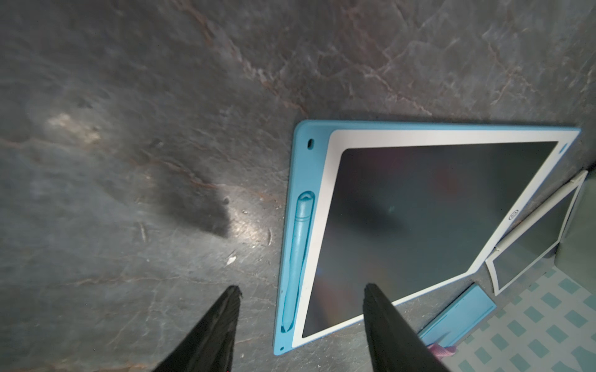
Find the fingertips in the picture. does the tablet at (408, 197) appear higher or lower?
higher
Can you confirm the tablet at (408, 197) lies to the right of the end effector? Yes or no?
yes
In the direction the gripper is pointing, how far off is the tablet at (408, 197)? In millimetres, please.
roughly 61 millimetres
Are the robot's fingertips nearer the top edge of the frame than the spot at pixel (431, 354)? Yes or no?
yes
